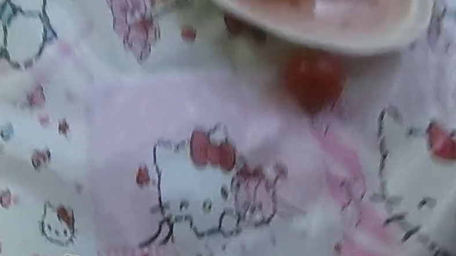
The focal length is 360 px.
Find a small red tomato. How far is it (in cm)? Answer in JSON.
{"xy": [315, 77], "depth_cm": 17.9}
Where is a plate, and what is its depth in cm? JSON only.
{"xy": [383, 9], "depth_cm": 21.6}
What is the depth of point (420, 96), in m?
0.21
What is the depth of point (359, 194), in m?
0.18
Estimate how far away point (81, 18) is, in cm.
17.4
